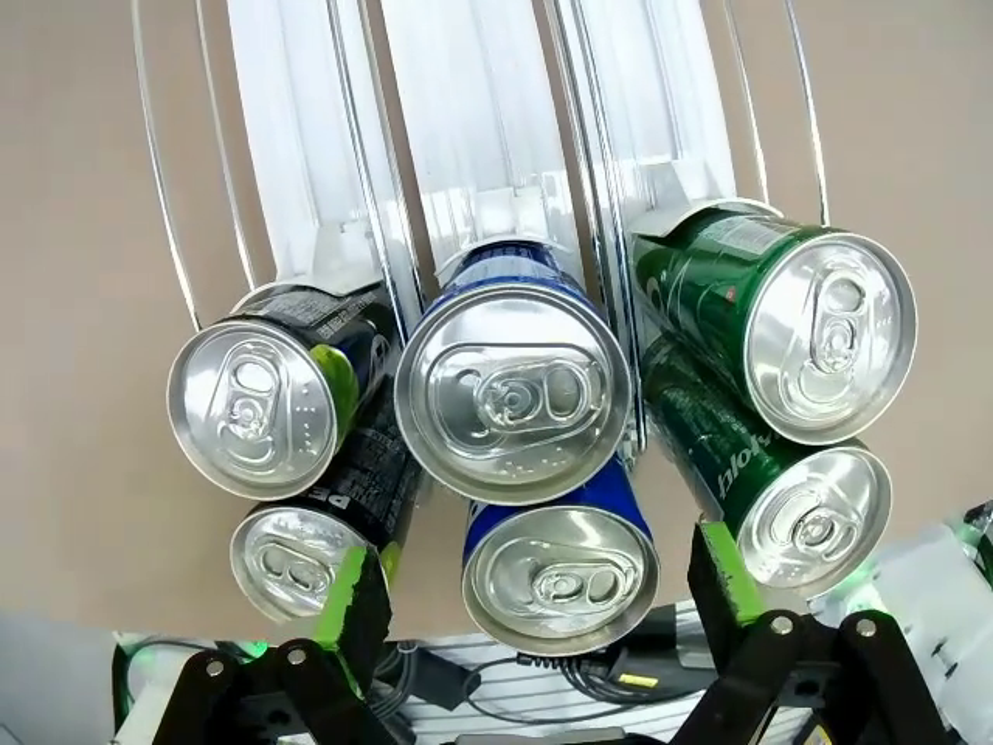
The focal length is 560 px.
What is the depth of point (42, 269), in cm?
25.1
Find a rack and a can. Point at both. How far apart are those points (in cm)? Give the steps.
Rack: pixel (419, 131), depth ≈ 22.6 cm
Can: pixel (512, 379), depth ≈ 11.8 cm
Offset across the image ≈ 11.3 cm
Depth offset = 22.6 − 11.8 = 10.8 cm
Total distance = √(offset across the image² + depth offset²) = √(11.3² + 10.8²) = 15.6 cm
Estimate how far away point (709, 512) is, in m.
0.157
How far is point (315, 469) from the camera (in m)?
0.144
